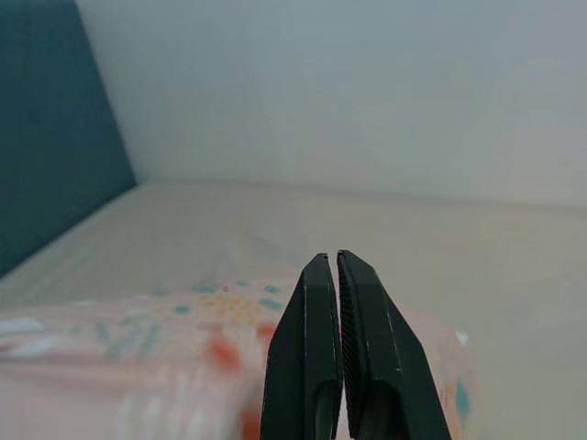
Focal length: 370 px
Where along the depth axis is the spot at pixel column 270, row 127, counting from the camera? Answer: 87.2 cm
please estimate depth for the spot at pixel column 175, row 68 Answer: 85.3 cm
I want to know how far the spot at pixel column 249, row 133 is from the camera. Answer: 88.9 cm
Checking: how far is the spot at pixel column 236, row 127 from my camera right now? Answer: 88.8 cm
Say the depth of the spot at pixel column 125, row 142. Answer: 96.7 cm
